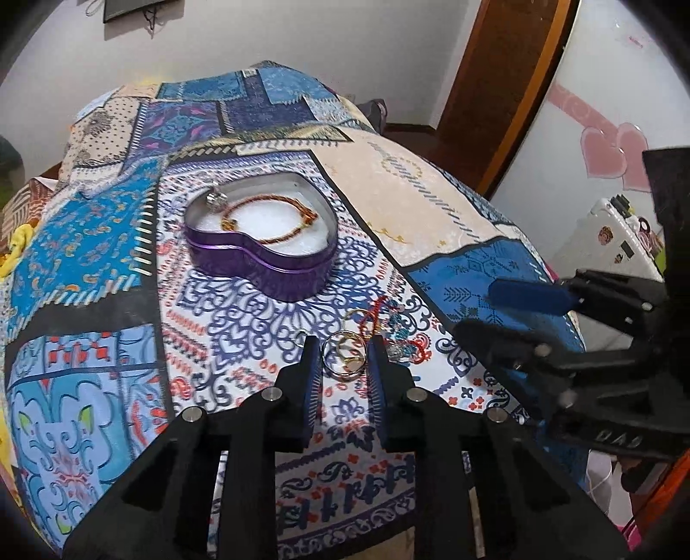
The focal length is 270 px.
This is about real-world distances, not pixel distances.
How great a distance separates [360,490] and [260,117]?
0.638 metres

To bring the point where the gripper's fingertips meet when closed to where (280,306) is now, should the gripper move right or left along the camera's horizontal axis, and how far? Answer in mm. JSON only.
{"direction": "left", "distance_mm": 38}

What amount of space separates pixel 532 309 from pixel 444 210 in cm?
16.1

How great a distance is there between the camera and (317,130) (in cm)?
33.8

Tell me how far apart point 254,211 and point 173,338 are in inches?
3.97

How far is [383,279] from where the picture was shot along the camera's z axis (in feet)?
0.580

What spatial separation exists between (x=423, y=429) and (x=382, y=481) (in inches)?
2.16

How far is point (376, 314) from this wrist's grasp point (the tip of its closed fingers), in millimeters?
34

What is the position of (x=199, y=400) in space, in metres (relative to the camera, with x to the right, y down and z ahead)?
(-0.077, 0.064, 0.112)

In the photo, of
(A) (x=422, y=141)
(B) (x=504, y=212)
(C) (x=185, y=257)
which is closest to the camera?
(C) (x=185, y=257)

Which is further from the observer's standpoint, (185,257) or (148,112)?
(148,112)

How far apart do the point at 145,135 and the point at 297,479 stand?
608 millimetres

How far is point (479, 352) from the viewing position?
11.0cm

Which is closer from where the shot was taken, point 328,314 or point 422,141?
point 328,314

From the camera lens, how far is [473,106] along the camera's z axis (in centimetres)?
150.0

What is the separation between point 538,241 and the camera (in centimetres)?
92.0

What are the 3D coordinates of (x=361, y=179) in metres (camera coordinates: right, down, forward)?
(0.016, -0.106, 0.273)

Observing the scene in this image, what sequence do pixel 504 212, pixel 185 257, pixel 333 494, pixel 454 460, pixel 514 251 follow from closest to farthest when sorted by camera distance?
pixel 454 460 < pixel 333 494 < pixel 185 257 < pixel 514 251 < pixel 504 212

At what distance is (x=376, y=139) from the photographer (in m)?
0.368

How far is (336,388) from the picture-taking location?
0.413 feet

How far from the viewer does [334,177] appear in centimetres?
26.5

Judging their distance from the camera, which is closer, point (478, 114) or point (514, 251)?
point (514, 251)

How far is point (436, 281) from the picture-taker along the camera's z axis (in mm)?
183

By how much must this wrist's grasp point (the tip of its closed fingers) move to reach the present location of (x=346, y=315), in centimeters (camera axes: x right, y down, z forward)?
(0.0, -1.3, 2.3)

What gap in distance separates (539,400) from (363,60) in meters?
1.853

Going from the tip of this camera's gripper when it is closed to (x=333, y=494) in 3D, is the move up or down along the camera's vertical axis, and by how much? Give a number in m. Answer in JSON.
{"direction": "down", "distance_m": 0.059}

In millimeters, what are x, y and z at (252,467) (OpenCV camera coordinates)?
(-23, 46, 49)
